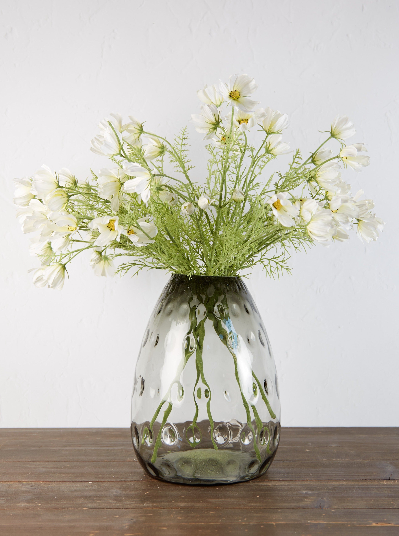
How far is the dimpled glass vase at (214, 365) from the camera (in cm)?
72.6
